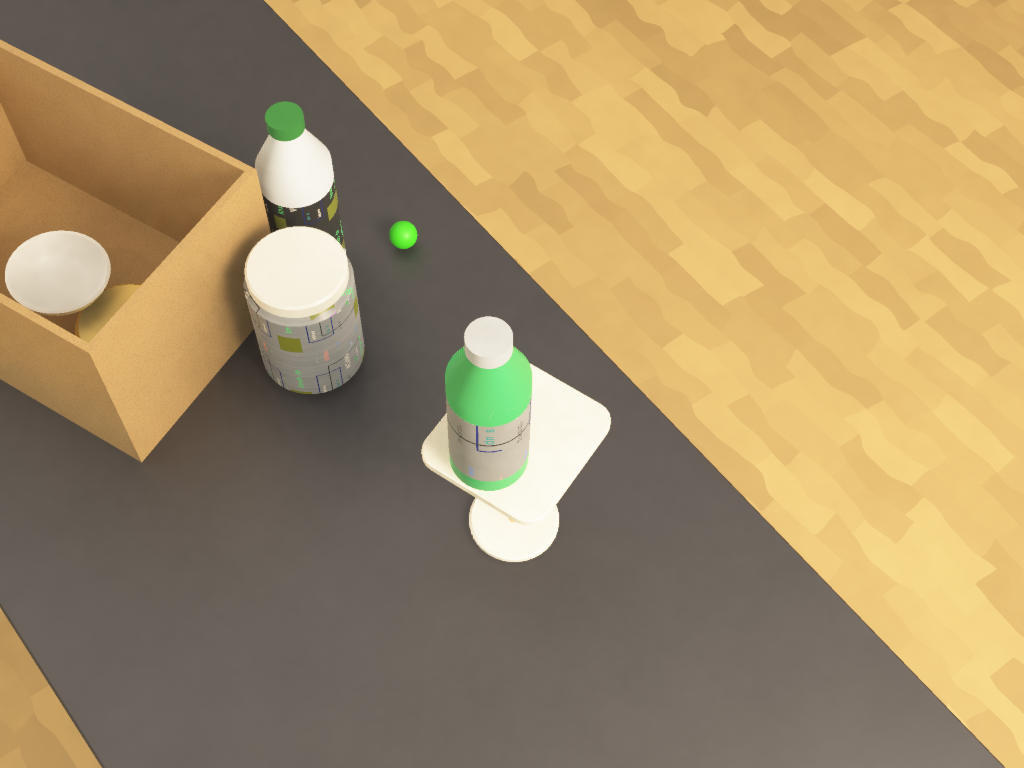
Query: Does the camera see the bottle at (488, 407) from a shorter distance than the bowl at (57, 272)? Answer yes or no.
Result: yes
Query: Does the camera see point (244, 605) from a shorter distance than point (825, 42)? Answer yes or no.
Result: yes
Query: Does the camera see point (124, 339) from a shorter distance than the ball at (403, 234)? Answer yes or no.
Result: yes
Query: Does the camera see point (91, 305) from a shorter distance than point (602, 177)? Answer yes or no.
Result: yes
